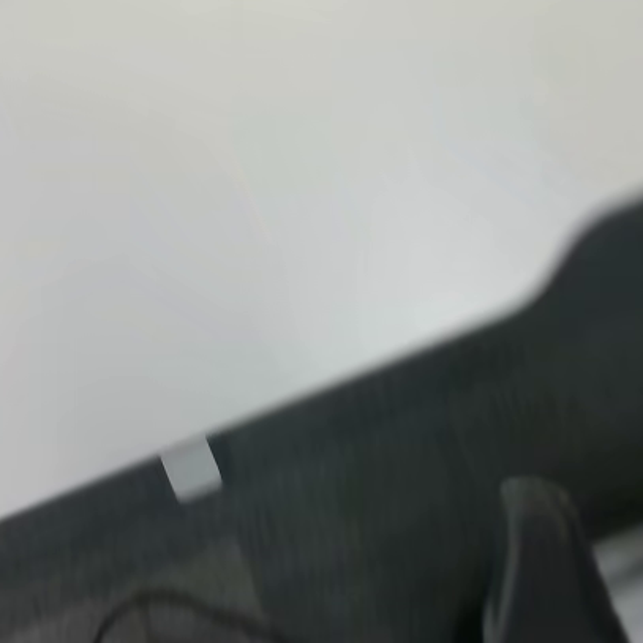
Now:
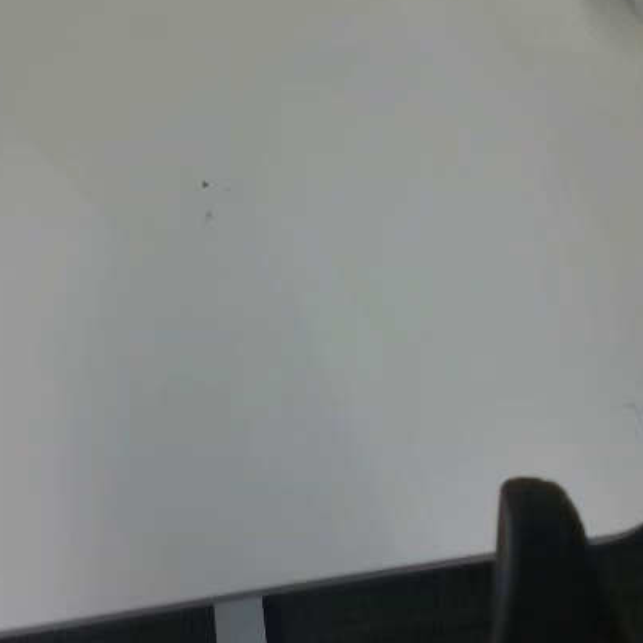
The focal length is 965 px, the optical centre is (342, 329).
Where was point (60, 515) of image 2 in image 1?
out of view
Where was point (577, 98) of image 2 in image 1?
out of view
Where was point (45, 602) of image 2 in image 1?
out of view
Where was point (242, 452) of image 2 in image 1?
[99, 311]
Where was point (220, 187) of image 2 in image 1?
out of view
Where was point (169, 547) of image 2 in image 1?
[48, 429]
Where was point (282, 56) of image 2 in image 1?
out of view
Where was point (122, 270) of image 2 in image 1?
out of view
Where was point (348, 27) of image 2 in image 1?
out of view
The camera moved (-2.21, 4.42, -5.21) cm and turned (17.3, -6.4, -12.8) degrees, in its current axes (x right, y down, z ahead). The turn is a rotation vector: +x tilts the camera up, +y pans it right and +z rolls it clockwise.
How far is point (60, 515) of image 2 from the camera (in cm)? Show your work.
Match in image 1: out of view, so can't triangulate
Depth by eye ≈ 49.0 cm
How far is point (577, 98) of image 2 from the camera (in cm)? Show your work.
Match in image 1: out of view, so can't triangulate
Depth by eye ≈ 57.8 cm
